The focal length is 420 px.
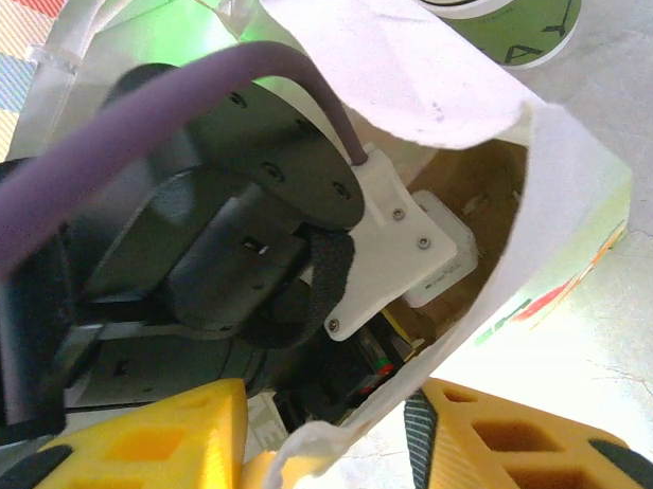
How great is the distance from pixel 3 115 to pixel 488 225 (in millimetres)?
727

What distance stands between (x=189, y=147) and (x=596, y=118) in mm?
274

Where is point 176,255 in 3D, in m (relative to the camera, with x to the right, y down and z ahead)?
(-0.037, 0.003, 0.101)

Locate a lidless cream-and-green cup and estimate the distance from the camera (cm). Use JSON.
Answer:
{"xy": [516, 25], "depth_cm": 23.0}

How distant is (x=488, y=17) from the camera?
0.217 meters

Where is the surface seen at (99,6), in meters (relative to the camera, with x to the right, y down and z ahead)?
(-0.072, -0.075, 0.129)

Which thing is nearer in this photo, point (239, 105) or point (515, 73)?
point (239, 105)

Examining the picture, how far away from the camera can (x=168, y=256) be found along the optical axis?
10.0 cm

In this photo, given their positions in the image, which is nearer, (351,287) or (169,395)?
(169,395)

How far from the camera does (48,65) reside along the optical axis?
13.6 cm

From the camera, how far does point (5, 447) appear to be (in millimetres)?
98

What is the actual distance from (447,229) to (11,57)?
768 millimetres

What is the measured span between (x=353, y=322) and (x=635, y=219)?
0.610ft

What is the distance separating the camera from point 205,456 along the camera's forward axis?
0.062 metres

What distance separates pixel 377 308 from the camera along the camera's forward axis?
0.187 m

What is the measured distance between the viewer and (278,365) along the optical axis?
18.0 cm

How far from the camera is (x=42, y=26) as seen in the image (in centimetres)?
67.5
